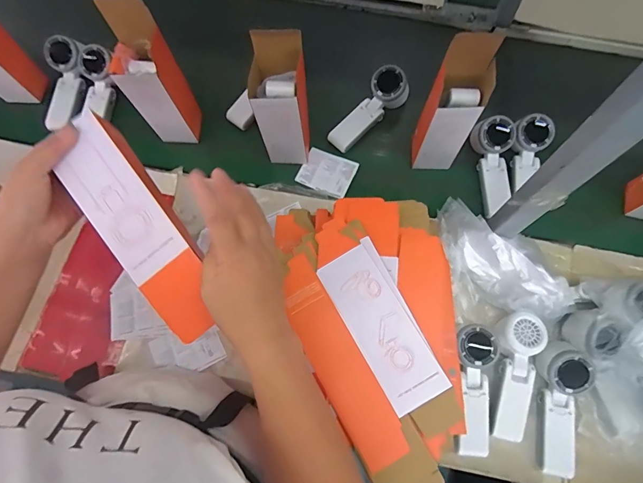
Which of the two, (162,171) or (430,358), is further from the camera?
(162,171)

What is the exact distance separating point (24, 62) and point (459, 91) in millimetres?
734

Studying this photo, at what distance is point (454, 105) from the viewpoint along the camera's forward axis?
521 mm

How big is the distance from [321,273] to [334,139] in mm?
303

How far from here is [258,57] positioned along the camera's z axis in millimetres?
500

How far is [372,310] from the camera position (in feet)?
1.416

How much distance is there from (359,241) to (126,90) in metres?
0.397

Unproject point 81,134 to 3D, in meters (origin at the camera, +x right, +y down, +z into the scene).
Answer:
(-0.230, -0.103, 0.392)

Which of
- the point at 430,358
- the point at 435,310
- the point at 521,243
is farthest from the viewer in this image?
the point at 521,243

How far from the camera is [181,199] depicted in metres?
0.660

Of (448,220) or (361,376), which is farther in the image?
(448,220)

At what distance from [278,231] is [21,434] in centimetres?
35.6

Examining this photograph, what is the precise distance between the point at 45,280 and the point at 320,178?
0.447 m

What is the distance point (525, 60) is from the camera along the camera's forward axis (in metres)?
0.775

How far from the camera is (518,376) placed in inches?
20.59

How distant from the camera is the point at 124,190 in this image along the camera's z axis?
389 millimetres

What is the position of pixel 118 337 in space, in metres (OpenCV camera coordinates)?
(-0.297, 0.141, 0.598)

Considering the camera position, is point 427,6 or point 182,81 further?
point 427,6

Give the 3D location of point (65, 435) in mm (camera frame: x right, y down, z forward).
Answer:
(-155, 117, 247)

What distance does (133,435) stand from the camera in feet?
0.826

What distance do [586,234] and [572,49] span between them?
0.348m

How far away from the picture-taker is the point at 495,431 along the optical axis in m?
0.524

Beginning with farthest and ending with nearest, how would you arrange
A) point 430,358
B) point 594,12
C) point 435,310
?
point 594,12, point 435,310, point 430,358
